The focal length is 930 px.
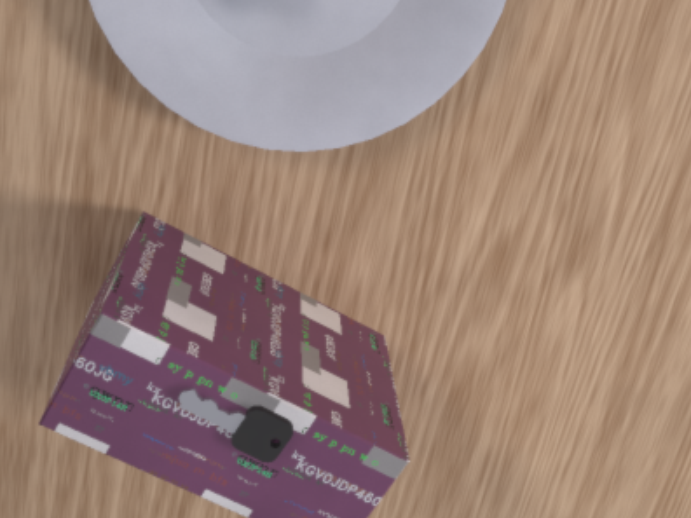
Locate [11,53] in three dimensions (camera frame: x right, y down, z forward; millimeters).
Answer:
(-133, -82, 363)

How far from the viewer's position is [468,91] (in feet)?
1.248

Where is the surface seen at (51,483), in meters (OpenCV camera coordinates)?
(-0.141, 0.108, 0.447)

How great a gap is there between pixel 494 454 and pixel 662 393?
0.084 metres

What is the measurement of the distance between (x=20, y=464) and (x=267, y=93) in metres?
0.219

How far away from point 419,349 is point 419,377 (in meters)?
0.015

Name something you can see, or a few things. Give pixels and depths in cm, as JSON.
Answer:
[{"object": "box", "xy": [243, 363], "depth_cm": 33.0}, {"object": "key", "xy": [243, 424], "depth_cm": 32.3}]

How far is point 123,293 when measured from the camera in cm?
32.4

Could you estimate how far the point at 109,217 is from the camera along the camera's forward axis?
1.291ft

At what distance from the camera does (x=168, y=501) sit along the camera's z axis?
0.454 m

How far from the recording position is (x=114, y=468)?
44.5 cm

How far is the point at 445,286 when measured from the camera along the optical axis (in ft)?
1.365

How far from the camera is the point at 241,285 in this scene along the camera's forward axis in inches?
15.13

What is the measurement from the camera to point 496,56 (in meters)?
0.375
